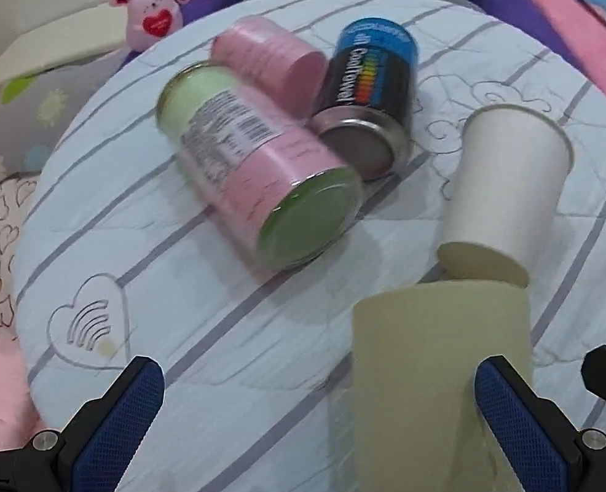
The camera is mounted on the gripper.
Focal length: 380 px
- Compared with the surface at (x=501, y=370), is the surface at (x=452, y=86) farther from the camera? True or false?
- true
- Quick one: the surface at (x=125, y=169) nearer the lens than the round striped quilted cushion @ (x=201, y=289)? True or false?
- false
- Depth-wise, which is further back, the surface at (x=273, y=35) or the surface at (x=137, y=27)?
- the surface at (x=137, y=27)
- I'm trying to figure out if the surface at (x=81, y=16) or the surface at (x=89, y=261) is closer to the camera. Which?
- the surface at (x=89, y=261)
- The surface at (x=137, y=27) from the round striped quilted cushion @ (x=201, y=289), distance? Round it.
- 59 cm
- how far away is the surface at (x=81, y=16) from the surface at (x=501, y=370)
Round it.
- 158 cm
